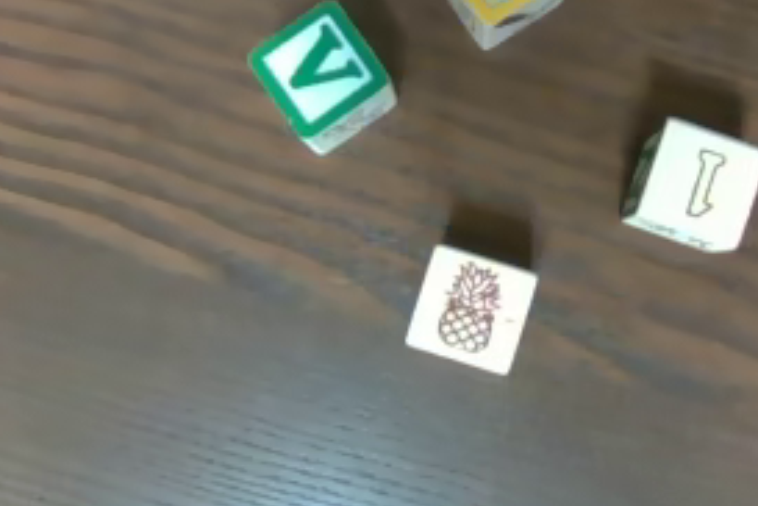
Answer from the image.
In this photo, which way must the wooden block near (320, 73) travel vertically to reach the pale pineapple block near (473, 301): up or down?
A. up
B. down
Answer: B
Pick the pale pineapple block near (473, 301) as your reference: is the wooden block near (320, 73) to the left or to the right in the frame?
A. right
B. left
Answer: B
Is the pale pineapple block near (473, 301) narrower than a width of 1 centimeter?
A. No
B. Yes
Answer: A
